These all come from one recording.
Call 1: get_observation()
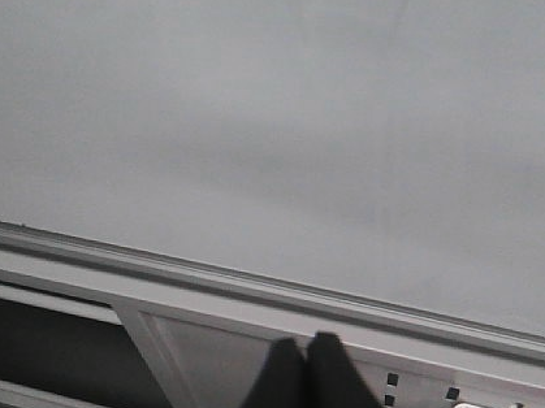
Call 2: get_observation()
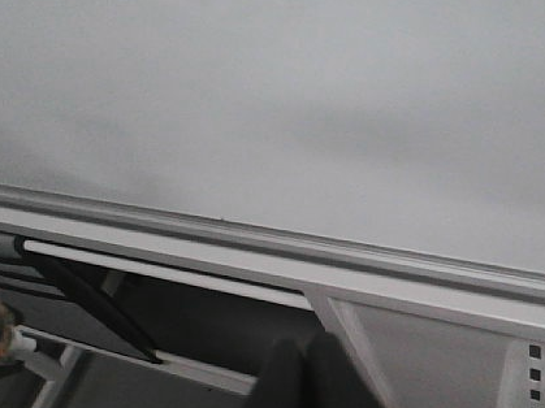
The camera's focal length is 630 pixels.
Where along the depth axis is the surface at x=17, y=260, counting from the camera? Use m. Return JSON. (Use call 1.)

{"result_m": 0.426}

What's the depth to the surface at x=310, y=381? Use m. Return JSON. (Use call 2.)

{"result_m": 0.094}

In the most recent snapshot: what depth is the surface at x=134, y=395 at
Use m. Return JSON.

{"result_m": 1.339}

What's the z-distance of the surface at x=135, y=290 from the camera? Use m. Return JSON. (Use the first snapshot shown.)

{"result_m": 0.405}

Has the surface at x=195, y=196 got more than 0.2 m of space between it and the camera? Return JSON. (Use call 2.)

{"result": true}

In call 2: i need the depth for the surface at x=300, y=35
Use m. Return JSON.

{"result_m": 0.236}

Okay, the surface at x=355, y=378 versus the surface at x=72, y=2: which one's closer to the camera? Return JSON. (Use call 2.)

{"result": "surface at x=355, y=378"}

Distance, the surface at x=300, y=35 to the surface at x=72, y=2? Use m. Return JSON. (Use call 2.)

{"result_m": 0.101}

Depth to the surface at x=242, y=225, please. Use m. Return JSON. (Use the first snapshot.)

{"result_m": 0.308}

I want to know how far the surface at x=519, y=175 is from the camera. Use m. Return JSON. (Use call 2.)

{"result_m": 0.252}

